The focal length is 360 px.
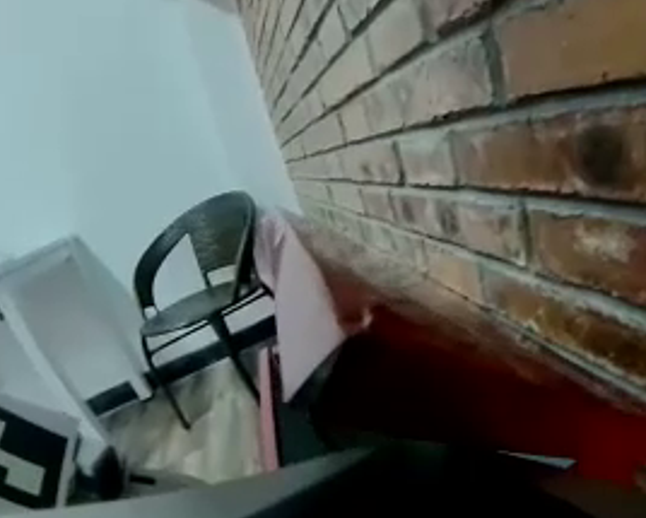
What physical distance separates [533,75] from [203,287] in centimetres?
149.0

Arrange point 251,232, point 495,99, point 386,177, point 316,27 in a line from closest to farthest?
point 495,99 → point 386,177 → point 316,27 → point 251,232

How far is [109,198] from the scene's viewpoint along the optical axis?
4.664 feet

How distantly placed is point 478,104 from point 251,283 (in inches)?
41.85

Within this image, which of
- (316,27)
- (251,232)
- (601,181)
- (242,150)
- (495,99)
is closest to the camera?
(601,181)

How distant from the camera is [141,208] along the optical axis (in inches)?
56.92

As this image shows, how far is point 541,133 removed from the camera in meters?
0.178

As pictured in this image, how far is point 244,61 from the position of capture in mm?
1317

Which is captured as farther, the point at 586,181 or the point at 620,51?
the point at 586,181

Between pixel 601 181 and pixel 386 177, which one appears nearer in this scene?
pixel 601 181

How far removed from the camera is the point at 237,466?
100.7cm

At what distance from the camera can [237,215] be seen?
136.6 cm

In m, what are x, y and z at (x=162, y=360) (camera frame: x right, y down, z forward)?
(-0.736, 0.443, 1.635)

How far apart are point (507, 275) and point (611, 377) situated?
0.114 m

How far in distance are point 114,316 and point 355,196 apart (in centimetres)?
136.9

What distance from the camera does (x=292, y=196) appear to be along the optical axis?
4.780ft

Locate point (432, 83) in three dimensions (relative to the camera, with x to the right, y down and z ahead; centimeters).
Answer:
(8.2, -14.4, 26.9)

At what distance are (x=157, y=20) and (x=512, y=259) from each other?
5.278 ft

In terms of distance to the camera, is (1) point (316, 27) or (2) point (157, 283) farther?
(2) point (157, 283)

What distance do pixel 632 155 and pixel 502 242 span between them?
136 millimetres

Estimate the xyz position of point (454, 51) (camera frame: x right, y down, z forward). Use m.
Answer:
(0.086, -0.150, 0.227)

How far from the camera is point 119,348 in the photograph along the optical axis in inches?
61.46

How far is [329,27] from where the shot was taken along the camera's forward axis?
45.1 centimetres
